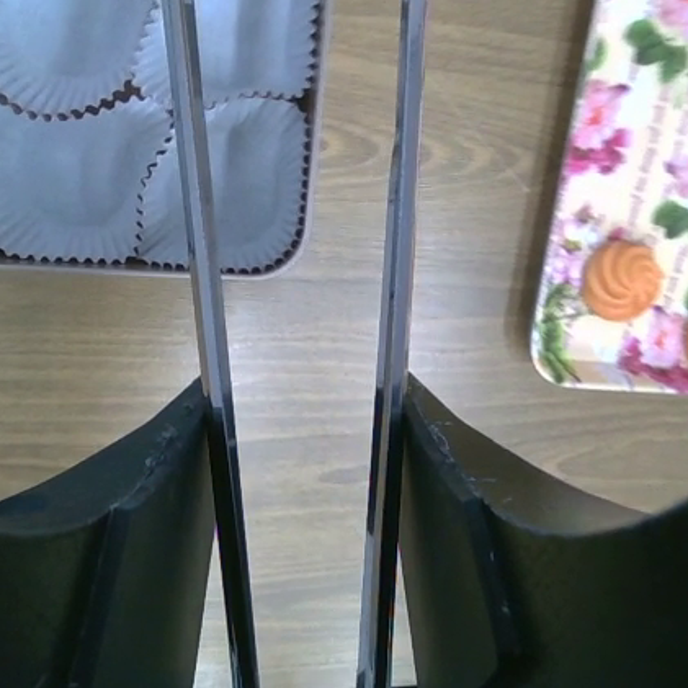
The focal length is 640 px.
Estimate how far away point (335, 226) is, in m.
0.295
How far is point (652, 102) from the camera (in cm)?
30.8
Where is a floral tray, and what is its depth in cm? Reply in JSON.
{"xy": [687, 120], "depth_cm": 31.3}
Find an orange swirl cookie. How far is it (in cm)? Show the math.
Position in the image: (621, 275)
Endpoints: (614, 321), (630, 242)
Size in pixels = sqrt((630 - 614)^2 + (321 - 242)^2) = 81 px
Physical size: about 4.0 cm
Distance = focal length * physical size / size in pixels = 640 * 4.0 / 81 = 31.6 cm
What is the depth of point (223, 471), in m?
0.127
